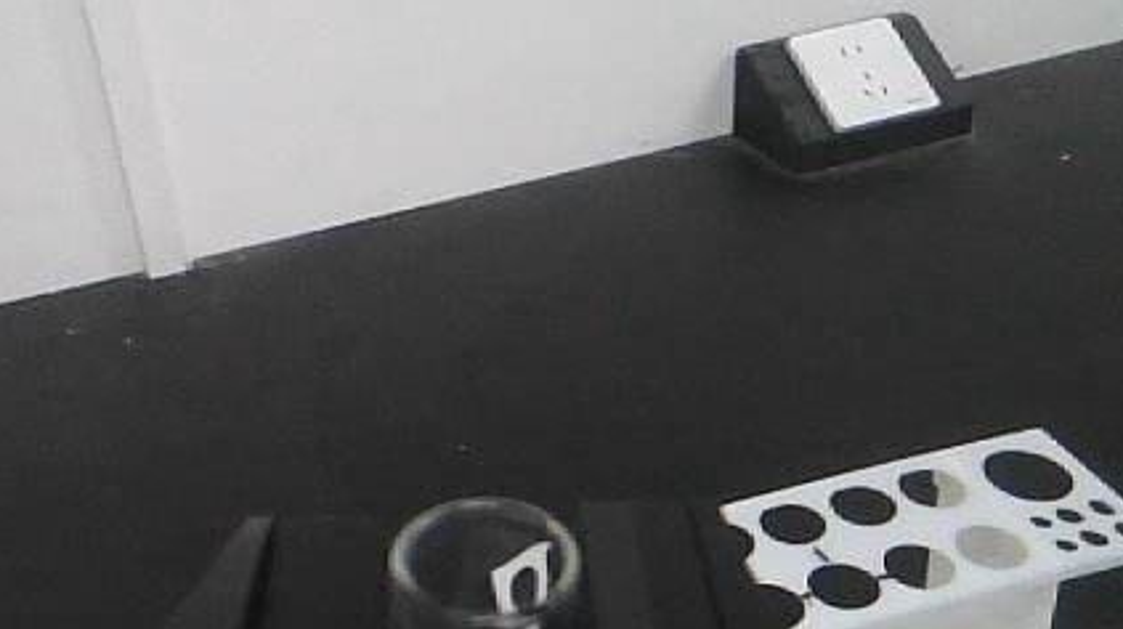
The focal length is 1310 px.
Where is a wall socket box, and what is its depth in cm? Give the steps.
Pixel: (856, 91)
Endpoints: (734, 119), (948, 70)
Apparent span = sqrt((948 - 734)^2 + (119 - 70)^2) = 220 px
Actual span: about 15.6 cm
Depth = focal length * actual span / apparent span = 1310 * 15.6 / 220 = 92.9 cm
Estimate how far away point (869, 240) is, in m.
0.831
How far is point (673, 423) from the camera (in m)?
0.677
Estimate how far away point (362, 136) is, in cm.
87.8
